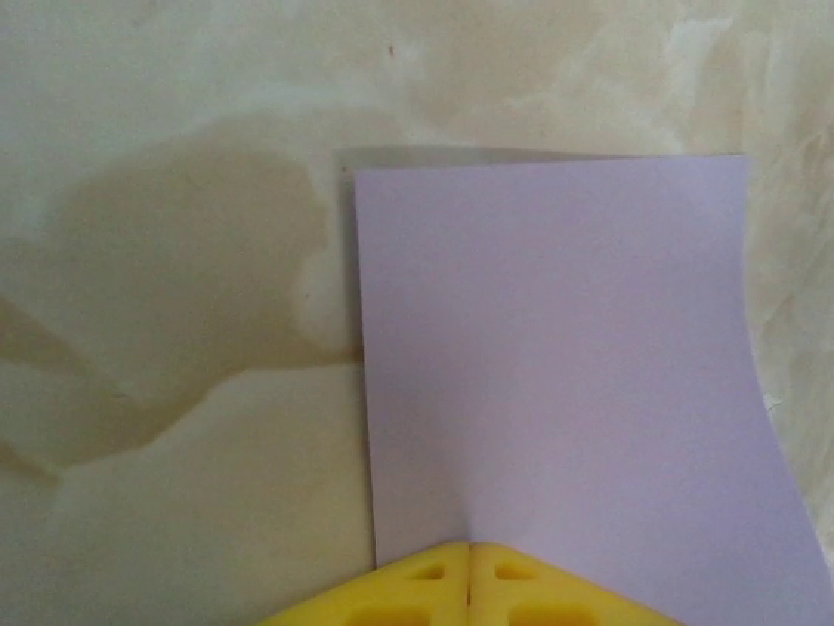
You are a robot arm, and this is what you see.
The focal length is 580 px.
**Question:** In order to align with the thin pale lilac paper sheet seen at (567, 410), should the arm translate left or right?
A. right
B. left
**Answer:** A

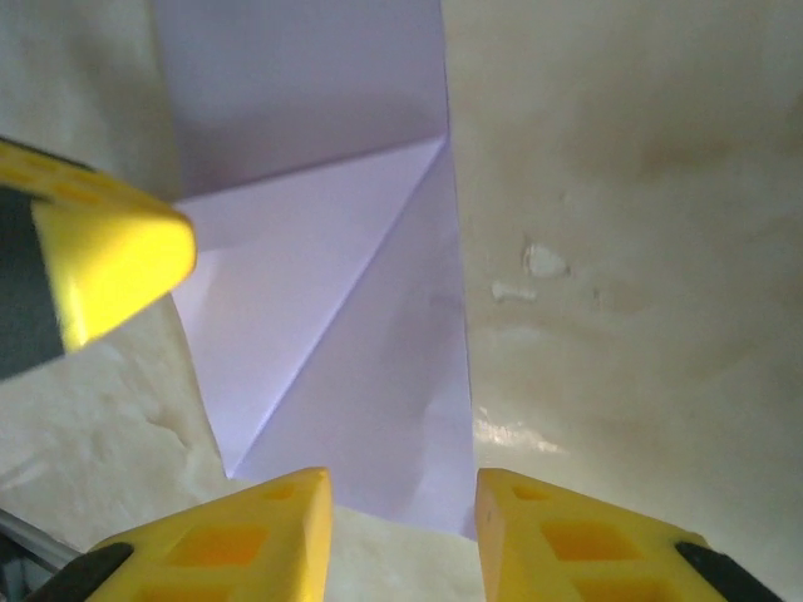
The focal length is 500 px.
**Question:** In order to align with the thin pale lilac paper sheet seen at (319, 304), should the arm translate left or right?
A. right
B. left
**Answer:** B

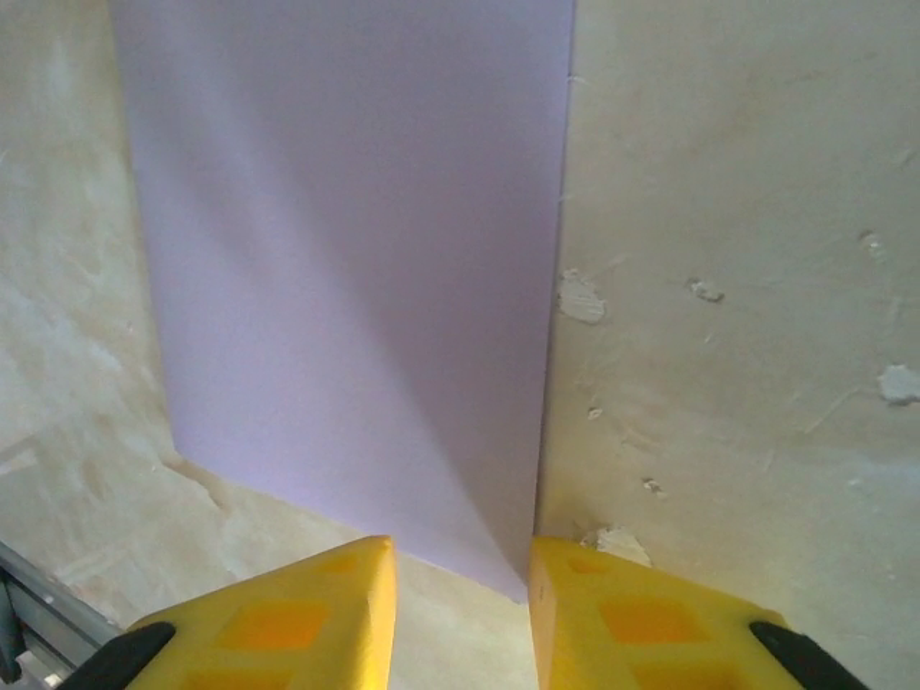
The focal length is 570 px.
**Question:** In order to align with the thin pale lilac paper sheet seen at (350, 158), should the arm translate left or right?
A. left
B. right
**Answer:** A

